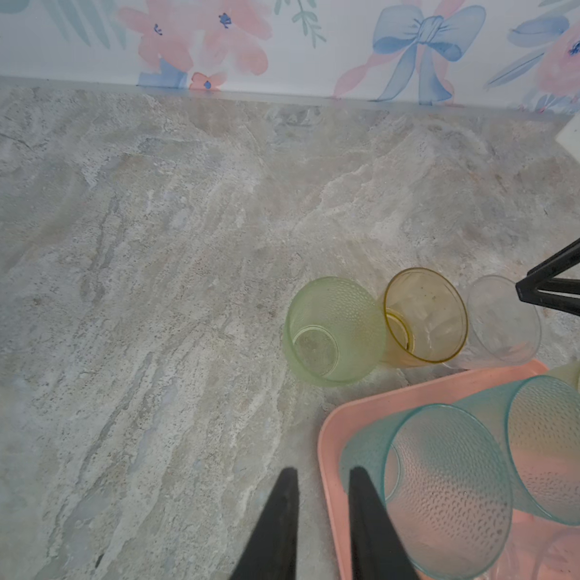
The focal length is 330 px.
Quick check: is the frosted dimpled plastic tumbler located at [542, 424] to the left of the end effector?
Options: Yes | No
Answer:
No
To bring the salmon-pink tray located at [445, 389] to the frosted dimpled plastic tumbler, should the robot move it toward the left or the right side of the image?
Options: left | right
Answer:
right
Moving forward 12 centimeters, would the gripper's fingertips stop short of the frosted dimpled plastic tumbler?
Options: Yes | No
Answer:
No
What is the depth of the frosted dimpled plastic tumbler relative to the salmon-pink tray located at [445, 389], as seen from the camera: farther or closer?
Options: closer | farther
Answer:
closer
